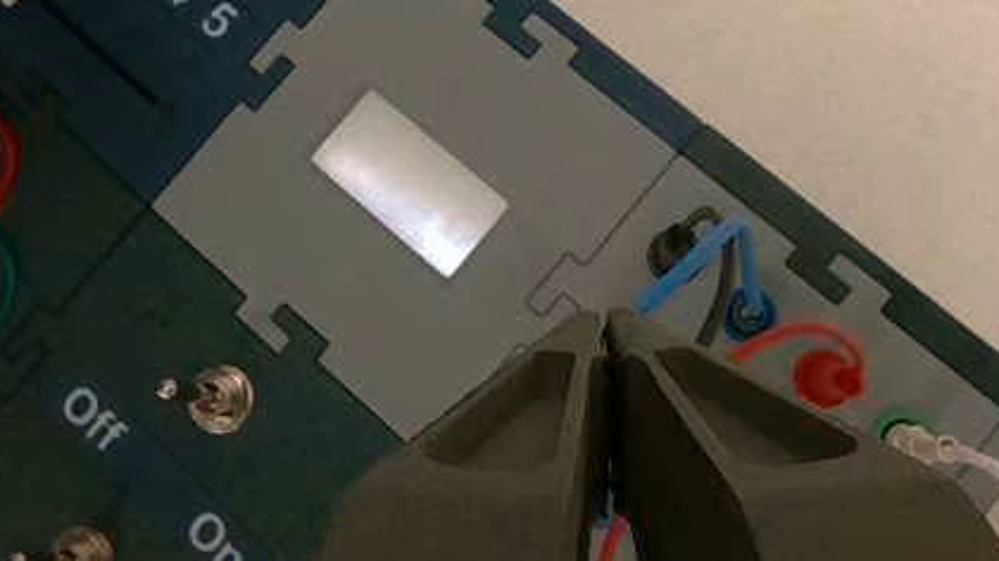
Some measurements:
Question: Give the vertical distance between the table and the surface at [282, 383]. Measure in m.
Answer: 0.087 metres.

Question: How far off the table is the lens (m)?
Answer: 0.340 metres.

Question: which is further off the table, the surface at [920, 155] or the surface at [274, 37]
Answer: The surface at [274, 37].

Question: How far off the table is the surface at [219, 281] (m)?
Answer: 0.087 metres.

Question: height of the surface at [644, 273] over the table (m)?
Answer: 0.087 metres.

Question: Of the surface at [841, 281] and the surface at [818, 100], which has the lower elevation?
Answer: The surface at [818, 100].

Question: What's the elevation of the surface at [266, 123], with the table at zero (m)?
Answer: 0.087 metres.

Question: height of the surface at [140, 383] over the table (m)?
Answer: 0.087 metres.

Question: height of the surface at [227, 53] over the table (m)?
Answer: 0.087 metres.

